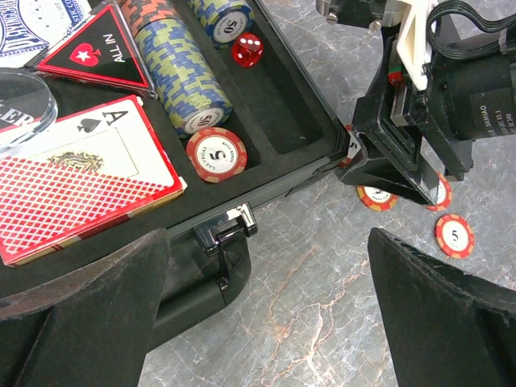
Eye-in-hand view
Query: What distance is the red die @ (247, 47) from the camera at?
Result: 25.5 centimetres.
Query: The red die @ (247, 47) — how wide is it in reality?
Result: 2.3 centimetres.
